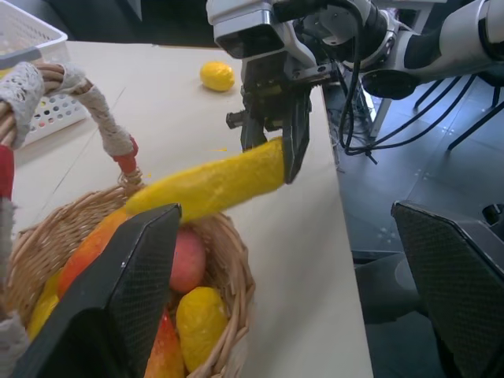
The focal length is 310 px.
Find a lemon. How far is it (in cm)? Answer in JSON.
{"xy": [216, 74], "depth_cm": 57.6}
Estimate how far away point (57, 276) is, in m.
0.282
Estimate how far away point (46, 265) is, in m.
0.273
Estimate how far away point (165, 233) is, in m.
0.085
